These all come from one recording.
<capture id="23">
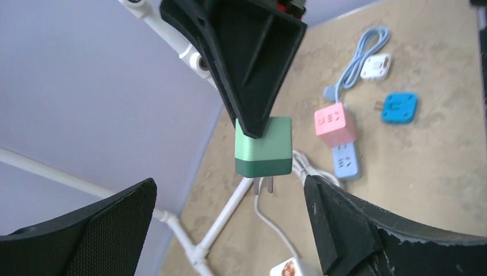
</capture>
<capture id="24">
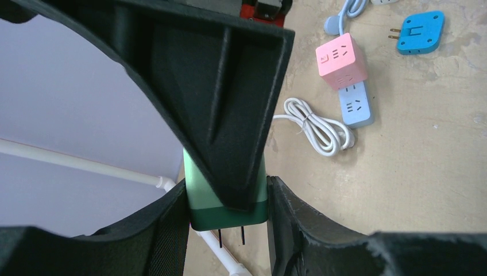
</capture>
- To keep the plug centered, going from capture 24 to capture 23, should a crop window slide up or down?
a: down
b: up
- a
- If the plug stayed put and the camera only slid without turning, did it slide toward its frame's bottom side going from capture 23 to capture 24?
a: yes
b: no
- a
